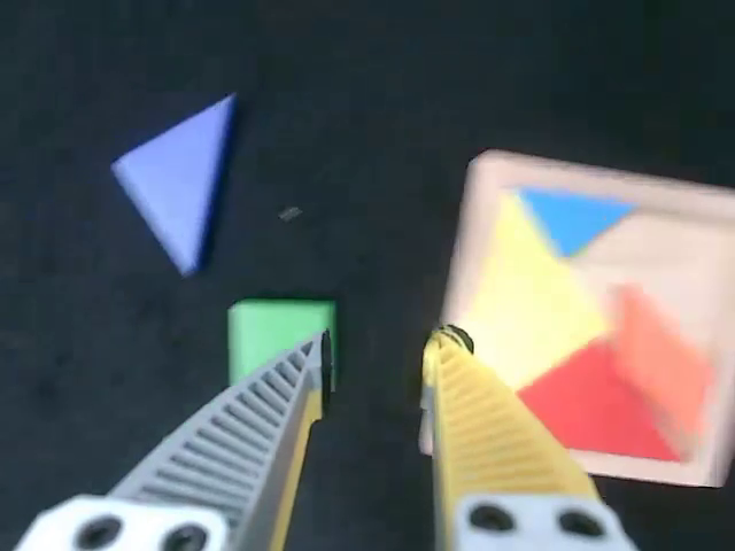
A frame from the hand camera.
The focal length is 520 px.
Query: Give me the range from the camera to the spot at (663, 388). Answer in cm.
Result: 21.1 cm, roughly.
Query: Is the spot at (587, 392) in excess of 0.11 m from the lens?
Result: Yes
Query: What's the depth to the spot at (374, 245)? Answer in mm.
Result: Estimated at 197 mm.
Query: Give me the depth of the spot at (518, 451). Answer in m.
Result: 0.091 m.
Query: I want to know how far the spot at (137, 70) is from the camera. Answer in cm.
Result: It's roughly 18.0 cm from the lens.
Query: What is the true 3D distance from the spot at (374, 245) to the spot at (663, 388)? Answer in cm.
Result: The distance is about 13.0 cm.
